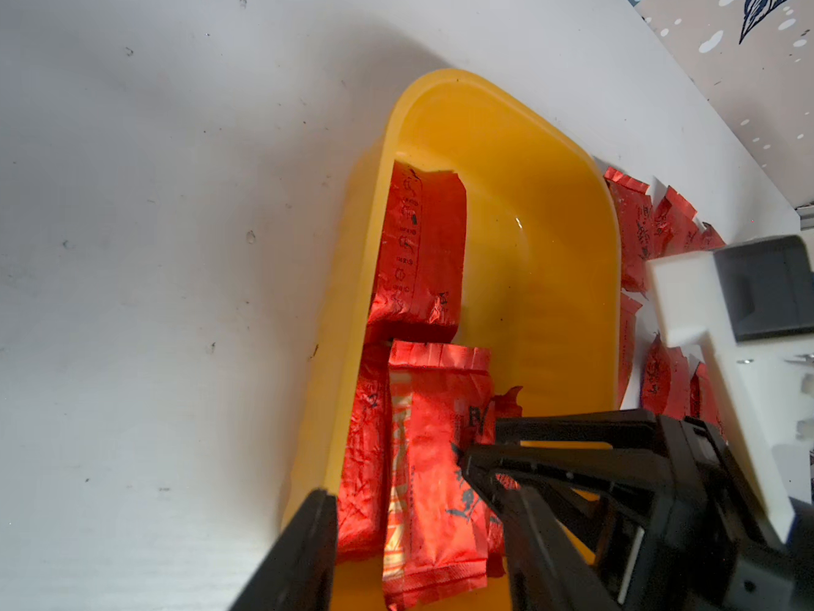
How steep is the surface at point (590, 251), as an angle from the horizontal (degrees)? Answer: 85
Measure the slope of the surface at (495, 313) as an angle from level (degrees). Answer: 1
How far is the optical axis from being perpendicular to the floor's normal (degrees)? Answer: 57
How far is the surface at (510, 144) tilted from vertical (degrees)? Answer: 9
